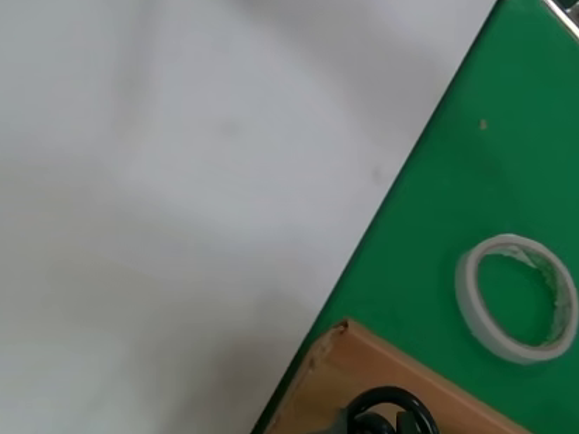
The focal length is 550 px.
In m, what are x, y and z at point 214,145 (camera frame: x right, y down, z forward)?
(-0.046, -0.044, 0.349)

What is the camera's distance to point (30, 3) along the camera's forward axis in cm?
35.1

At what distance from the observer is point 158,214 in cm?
32.0

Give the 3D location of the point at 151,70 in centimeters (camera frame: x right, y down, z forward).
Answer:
(-8.6, -9.2, 35.8)

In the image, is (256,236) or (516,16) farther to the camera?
(516,16)

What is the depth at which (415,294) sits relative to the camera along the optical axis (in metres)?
0.350

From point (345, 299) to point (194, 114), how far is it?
14.9 cm

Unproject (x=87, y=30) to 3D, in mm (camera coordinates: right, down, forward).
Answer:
(-124, -116, 355)

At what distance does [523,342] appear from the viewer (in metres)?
0.361

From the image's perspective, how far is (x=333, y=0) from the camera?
43.6cm

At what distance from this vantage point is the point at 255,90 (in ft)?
1.234

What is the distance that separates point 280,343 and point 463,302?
12.7cm

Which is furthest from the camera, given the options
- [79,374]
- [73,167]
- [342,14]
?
[342,14]

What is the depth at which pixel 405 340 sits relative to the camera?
335 millimetres

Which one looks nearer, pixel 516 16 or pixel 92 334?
pixel 92 334

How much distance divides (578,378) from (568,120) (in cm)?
23.0

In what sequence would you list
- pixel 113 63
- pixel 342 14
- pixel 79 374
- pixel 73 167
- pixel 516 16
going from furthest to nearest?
pixel 516 16 > pixel 342 14 > pixel 113 63 > pixel 73 167 > pixel 79 374

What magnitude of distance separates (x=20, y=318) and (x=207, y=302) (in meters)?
0.090

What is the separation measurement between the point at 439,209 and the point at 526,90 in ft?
0.552

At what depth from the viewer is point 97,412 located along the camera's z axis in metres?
0.270

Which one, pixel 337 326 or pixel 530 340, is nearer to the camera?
pixel 337 326

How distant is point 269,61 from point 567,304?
27.2 cm

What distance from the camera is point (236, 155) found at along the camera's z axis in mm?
352
